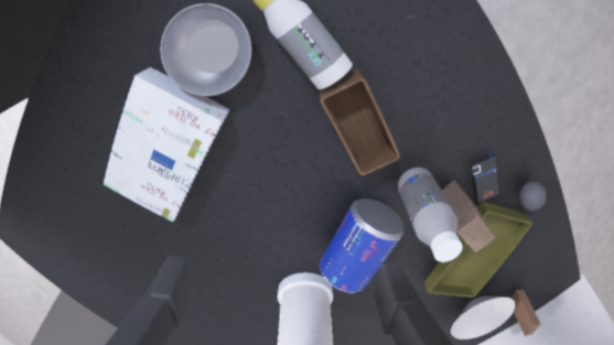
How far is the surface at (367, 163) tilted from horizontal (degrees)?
approximately 90°
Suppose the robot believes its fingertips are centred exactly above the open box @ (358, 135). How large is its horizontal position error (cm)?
approximately 7.2 centimeters
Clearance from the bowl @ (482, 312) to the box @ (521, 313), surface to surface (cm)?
approximately 1.0 centimeters
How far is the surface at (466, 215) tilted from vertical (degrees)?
approximately 1°
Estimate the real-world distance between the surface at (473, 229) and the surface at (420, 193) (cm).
approximately 8.2 centimeters
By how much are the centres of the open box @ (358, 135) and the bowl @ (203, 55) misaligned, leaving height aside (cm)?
approximately 17.6 centimeters
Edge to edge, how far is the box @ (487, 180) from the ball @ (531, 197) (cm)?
approximately 3.7 centimeters
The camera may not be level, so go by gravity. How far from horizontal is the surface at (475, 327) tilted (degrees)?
approximately 43°
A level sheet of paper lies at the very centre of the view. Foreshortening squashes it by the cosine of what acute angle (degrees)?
approximately 31°
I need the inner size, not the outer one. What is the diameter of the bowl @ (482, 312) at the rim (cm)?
approximately 14.0 centimeters
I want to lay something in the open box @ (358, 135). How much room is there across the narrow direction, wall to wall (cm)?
approximately 4.3 centimeters
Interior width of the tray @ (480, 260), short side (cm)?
approximately 10.0 centimeters
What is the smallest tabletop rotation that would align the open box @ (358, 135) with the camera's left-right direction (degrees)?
approximately 61°
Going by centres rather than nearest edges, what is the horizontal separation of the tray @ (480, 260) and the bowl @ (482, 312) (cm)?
approximately 18.4 centimeters
